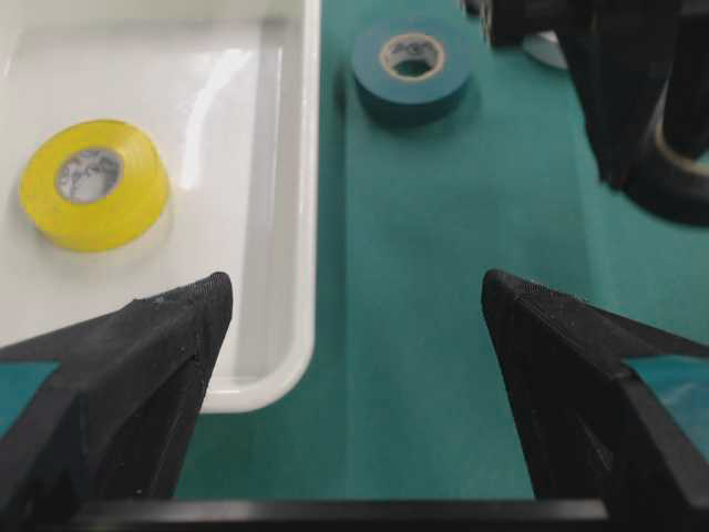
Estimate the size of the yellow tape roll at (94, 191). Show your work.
Physical size ≈ 7.2 cm
Edges: (31, 219), (157, 156)
Size in the image = sqrt((157 - 31)^2 + (219 - 156)^2) = 141 px
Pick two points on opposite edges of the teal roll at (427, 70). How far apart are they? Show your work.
Physical size ≈ 6.8 cm
Edges: (353, 70), (471, 70)
Size in the image = 471 - 353 = 118 px
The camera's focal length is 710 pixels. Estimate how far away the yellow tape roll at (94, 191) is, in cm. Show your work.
Depth = focal length * physical size / size in the image = 710 * 7.2 / 141 = 36.3 cm
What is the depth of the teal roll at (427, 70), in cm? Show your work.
Depth = focal length * physical size / size in the image = 710 * 6.8 / 118 = 40.9 cm
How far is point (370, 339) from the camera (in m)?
0.346
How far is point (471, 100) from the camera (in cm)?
41.7
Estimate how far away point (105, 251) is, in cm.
37.2
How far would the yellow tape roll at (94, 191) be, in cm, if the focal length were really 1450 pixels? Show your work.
Depth = focal length * physical size / size in the image = 1450 * 7.2 / 141 = 74.0 cm
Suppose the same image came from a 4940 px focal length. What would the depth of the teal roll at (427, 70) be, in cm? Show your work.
Depth = focal length * physical size / size in the image = 4940 * 6.8 / 118 = 284.7 cm
